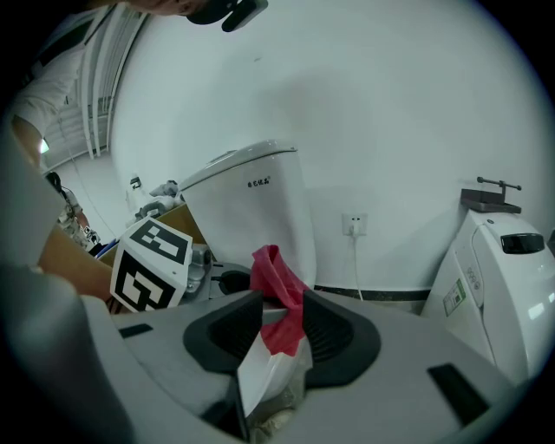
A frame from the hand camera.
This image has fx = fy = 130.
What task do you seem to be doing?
Picking up or moving something
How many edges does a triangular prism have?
Nine
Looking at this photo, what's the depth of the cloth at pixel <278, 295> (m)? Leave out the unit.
0.145
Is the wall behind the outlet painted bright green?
No, it's white.
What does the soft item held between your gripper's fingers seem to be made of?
Fabric
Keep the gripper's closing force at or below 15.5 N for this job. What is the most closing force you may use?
15.5 N
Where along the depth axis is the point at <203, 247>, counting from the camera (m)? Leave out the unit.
0.147
